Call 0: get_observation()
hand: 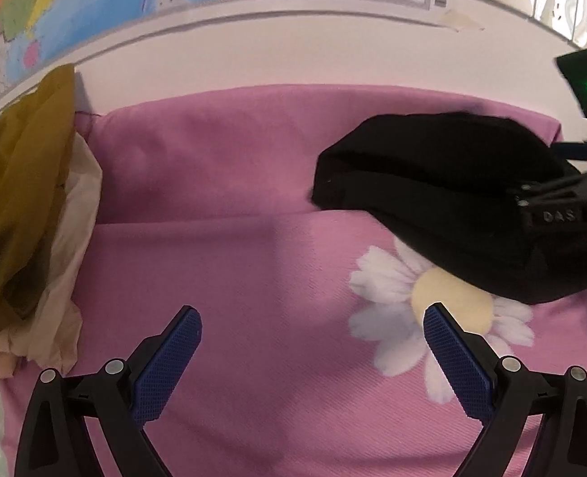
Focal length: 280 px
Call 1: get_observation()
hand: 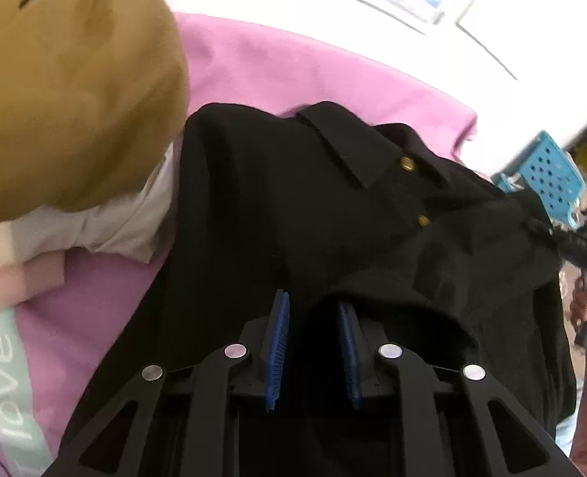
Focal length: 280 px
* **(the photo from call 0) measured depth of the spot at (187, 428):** 10.6 centimeters
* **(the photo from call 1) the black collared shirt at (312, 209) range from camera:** 19.8 centimeters
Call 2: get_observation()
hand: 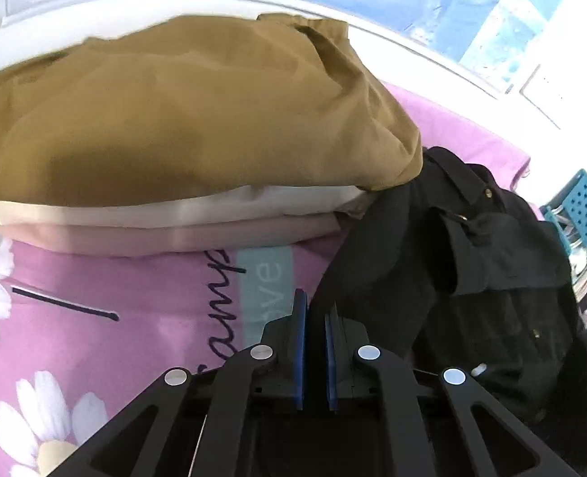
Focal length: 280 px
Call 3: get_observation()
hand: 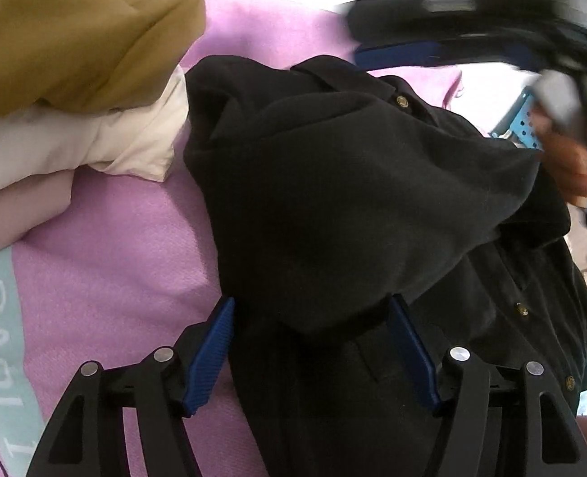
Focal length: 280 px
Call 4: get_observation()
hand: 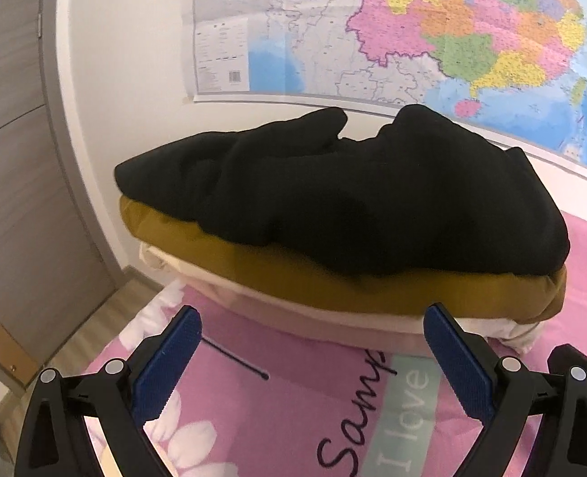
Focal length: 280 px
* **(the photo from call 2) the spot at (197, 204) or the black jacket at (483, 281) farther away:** the black jacket at (483, 281)
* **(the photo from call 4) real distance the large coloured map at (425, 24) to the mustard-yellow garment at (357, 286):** 33.7 centimeters
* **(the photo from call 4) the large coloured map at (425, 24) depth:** 25.0 centimeters
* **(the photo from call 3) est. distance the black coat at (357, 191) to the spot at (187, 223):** 8.8 centimeters
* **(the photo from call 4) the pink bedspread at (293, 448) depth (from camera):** 16.1 centimeters
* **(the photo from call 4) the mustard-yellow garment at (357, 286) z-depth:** 17.9 centimeters
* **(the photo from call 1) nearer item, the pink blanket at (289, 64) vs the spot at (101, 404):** the spot at (101, 404)
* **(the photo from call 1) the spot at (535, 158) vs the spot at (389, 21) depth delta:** 32.5 centimeters
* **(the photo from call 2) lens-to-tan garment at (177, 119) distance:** 13.9 centimeters
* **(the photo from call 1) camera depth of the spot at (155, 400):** 5.7 centimeters
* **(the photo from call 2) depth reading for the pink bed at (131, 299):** 18.7 centimeters
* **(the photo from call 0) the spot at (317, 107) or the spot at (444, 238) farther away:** the spot at (317, 107)
